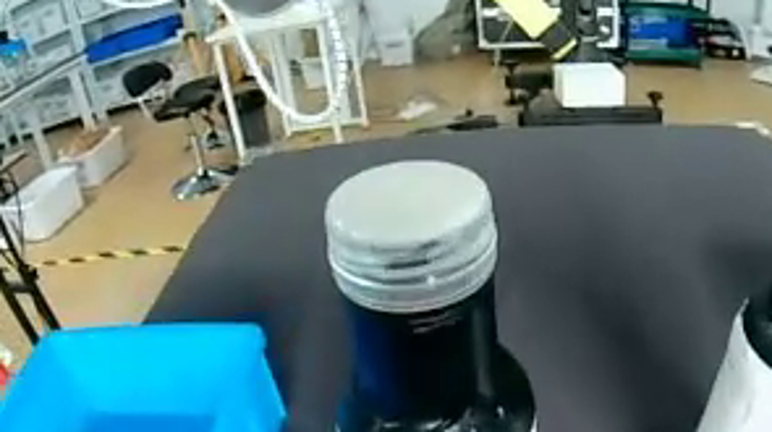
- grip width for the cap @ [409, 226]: 4cm.
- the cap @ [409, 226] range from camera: 12cm.
